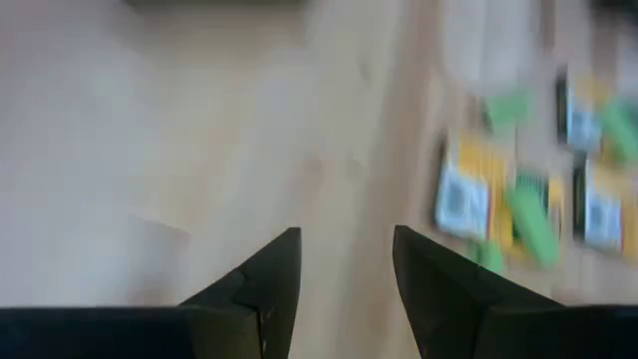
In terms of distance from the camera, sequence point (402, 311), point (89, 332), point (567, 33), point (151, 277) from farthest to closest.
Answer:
point (567, 33)
point (402, 311)
point (151, 277)
point (89, 332)

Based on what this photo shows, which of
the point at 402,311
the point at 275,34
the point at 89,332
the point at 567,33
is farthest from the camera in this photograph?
the point at 567,33

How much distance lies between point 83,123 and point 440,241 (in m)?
0.234

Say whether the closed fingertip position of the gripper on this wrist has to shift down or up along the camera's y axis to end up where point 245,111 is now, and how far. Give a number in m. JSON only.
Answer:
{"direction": "up", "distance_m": 0.065}

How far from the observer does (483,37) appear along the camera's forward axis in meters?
0.293

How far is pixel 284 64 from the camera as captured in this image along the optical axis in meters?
0.224

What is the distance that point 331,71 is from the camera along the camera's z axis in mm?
235

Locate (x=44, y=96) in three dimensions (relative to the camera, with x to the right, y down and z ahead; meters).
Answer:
(-0.151, -0.047, 0.175)

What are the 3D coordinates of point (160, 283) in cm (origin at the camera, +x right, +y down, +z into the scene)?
(-8.5, 5.4, 17.0)

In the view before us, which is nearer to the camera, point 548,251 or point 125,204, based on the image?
point 125,204

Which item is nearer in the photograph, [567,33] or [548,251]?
[548,251]

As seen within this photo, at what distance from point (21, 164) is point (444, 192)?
25.1cm

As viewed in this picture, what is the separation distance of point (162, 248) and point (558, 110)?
1.142ft

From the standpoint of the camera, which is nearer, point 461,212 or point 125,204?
point 125,204

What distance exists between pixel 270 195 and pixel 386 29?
16.8 centimetres

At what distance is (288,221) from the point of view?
0.199 m

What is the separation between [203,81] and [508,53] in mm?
273

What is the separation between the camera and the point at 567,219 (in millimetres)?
272

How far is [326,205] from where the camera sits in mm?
209

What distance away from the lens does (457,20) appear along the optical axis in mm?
288

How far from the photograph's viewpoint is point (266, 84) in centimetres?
21.7

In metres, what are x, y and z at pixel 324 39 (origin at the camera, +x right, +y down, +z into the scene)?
(0.002, -0.107, 0.239)

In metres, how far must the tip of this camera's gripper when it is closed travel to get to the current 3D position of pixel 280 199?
0.098

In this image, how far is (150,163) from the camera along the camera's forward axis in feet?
0.600

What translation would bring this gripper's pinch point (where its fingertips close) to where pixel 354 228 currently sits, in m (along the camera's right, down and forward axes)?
(0.012, 0.011, 0.102)

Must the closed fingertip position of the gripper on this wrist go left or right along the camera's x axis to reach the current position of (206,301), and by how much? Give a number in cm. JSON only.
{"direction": "left", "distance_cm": 3.1}

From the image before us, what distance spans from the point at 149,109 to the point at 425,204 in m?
0.191
